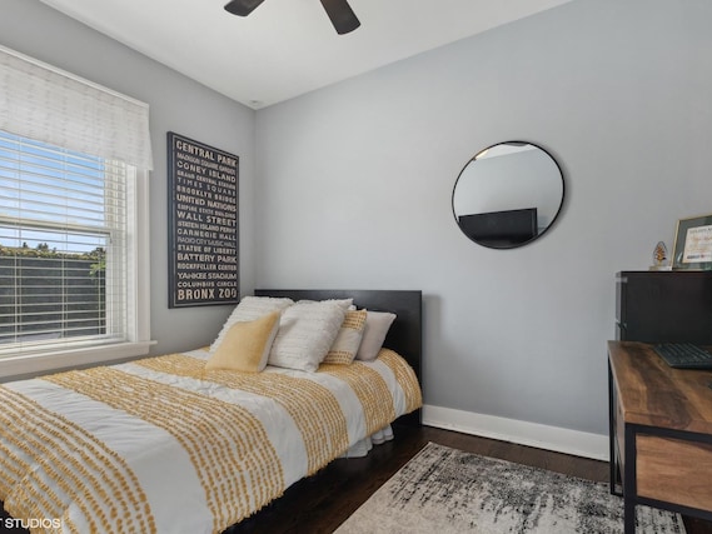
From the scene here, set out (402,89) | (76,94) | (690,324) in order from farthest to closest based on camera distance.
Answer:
(402,89) → (76,94) → (690,324)

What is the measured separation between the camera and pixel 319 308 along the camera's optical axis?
267 cm

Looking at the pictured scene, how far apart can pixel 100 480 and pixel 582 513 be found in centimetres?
186

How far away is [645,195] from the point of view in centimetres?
216

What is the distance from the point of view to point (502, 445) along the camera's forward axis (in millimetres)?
2465

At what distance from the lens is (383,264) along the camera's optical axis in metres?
3.04

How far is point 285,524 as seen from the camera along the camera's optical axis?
169 centimetres

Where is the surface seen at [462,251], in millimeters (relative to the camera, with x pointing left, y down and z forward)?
(-727, -103, 2721)

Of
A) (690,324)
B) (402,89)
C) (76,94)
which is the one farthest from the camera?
(402,89)

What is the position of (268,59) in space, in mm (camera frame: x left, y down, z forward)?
(646, -1532, 2940)

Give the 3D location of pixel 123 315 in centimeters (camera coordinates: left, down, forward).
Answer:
(163, 34, 281)

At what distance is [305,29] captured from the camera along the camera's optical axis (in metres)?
2.59

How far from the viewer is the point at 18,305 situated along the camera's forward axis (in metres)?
2.28

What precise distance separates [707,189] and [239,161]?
3323 millimetres

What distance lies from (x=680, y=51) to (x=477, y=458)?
2.45m

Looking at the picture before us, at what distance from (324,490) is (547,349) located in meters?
1.51

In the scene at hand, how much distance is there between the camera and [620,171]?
222 centimetres

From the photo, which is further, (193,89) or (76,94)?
(193,89)

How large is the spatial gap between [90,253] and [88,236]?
0.35 ft

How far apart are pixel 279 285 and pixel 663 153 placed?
2.89m

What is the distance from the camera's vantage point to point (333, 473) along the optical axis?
2.12m

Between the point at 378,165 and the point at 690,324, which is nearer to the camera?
the point at 690,324
